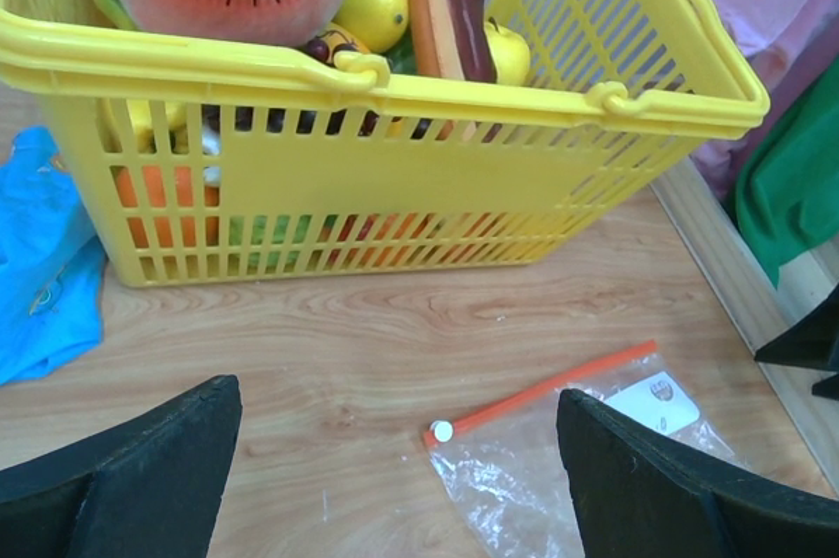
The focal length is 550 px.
How far left or right should I steer the arm to line up with the red watermelon slice? Measure in centimetres.
left: 11.1 cm

How far forward is the red watermelon slice, measured from the fingertips along where the gripper points? Measure in centimetres.
32.1 cm

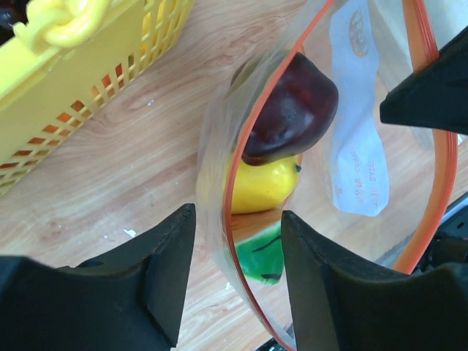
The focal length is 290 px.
How far left or right should I steer the arm to line up with the yellow oval fruit? Measure in centimetres.
right: 1.9 cm

How far forward is the yellow oval fruit, measured from the fingertips along where the gripper points? Measure in centimetres.
6.7 cm

